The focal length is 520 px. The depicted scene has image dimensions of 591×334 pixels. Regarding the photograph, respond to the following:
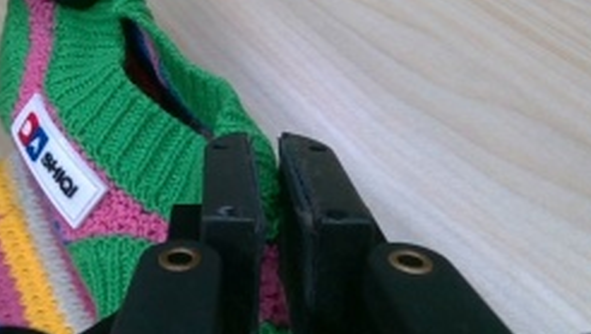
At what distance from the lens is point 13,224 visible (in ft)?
0.680

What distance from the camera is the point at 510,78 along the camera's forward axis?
9.30 inches

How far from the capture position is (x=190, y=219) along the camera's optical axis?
8.2 cm

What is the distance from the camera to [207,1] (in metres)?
0.264

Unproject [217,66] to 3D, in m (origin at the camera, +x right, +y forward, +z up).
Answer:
(-0.038, 0.247, 0.049)

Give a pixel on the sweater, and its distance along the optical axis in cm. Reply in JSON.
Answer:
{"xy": [99, 106], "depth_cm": 11.6}

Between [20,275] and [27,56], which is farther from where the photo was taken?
[20,275]

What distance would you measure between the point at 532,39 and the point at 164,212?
7.95 inches

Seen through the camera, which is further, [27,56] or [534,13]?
[534,13]

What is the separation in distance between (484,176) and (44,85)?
0.166 metres

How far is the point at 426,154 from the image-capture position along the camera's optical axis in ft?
0.730

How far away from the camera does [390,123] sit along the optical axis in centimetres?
22.9

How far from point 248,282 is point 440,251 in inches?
5.74

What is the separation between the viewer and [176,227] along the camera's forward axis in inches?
3.17

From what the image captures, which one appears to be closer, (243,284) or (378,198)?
(243,284)

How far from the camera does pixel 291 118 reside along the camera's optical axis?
0.765ft

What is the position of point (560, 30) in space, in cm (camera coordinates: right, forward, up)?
(11.4, 24.5, 6.0)

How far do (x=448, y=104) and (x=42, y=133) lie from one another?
168mm
